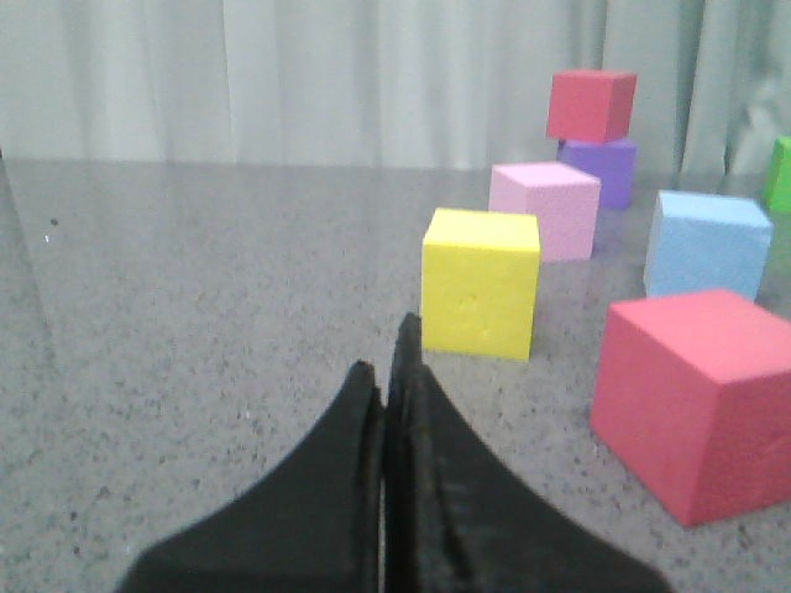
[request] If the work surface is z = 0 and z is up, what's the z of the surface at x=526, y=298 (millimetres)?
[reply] approximately 36 mm
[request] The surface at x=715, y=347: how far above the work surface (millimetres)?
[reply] approximately 60 mm
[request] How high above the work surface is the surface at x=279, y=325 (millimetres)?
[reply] approximately 0 mm
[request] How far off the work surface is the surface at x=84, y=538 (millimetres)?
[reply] approximately 0 mm
